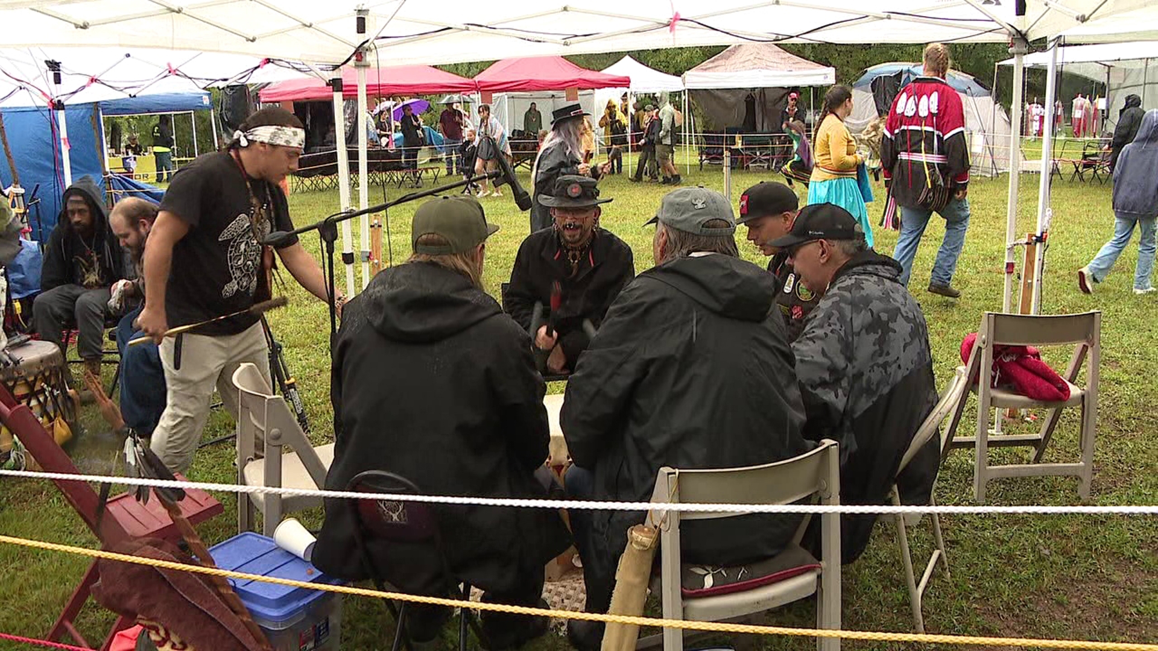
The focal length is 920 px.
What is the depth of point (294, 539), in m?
2.658
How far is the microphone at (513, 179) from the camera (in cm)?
344.5
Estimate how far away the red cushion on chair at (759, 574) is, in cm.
239.6
